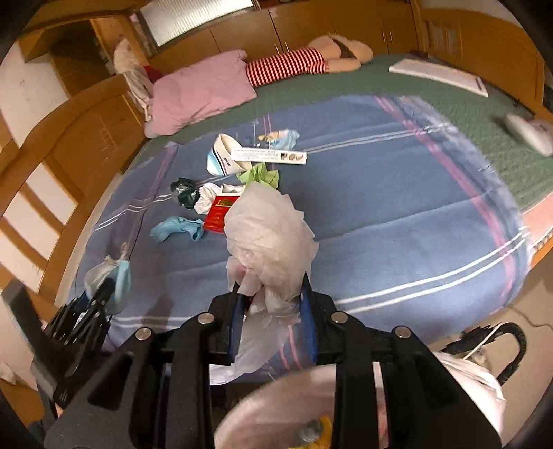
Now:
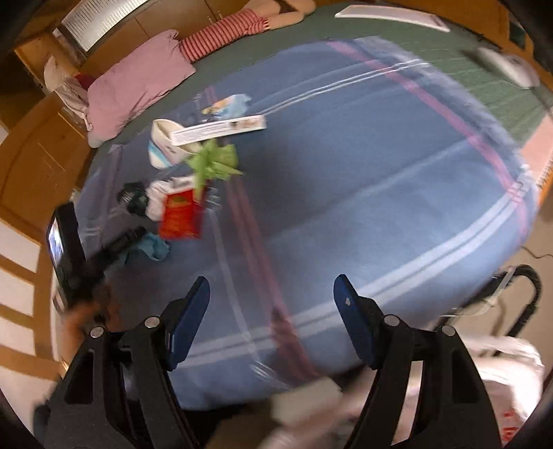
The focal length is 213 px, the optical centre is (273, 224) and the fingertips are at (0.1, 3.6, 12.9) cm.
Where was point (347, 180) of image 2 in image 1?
[360, 216]
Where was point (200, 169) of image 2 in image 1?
[248, 183]
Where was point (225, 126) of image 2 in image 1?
[275, 155]
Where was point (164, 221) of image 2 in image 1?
[208, 215]
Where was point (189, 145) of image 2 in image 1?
[243, 162]
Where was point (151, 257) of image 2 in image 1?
[191, 237]
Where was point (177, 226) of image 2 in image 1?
[218, 221]
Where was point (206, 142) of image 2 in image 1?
[257, 163]
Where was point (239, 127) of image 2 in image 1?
[286, 159]
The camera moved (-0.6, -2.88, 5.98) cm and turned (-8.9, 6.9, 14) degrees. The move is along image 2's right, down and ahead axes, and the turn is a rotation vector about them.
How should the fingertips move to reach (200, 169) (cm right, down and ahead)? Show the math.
Match in image 1: (248, 183)
Lens distortion: too large to triangulate
Depth ≈ 24.4 cm
Right of the camera ≈ -8.9 cm
Down from the camera ≈ -6.7 cm
Offset = (right, down, depth) - fingertips = (-8.9, -6.7, 24.4) - (0.1, 3.6, 12.9) = (-9.0, -10.3, 11.5) cm
Between the fingers? no
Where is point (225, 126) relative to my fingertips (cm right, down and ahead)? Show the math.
Match in image 1: (275, 155)
Lens distortion: small
Corrected for the turn = (275, 155) rotated by (8.9, -6.9, -14) degrees = (226, 120)
Shift in y = 120 - 126 = -6 px, too small to triangulate
Depth ≈ 26.9 cm
Right of the camera ≈ -6.7 cm
Down from the camera ≈ -13.6 cm
Offset = (right, down, depth) - fingertips = (-6.7, -13.6, 26.9) - (0.1, 3.6, 12.9) = (-6.8, -17.2, 14.0) cm
Between the fingers? no
